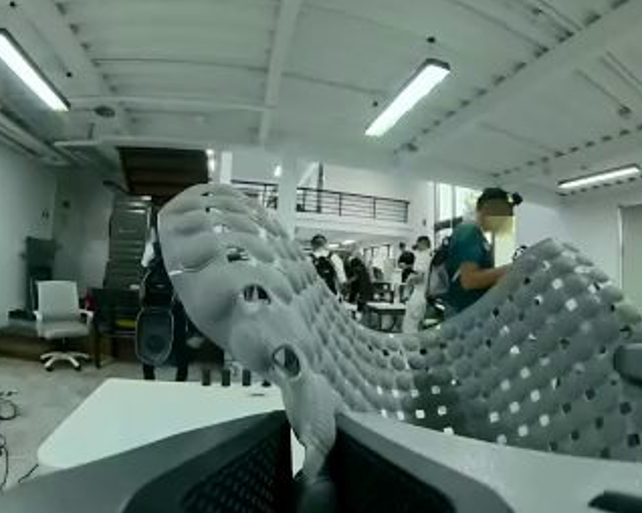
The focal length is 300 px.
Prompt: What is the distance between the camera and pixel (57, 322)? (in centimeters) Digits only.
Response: 250.6

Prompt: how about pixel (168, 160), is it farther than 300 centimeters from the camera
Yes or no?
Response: yes

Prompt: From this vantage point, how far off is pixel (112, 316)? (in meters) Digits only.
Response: 3.055

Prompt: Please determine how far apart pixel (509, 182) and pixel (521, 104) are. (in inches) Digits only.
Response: 83.0

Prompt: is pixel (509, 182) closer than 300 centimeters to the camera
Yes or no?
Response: no

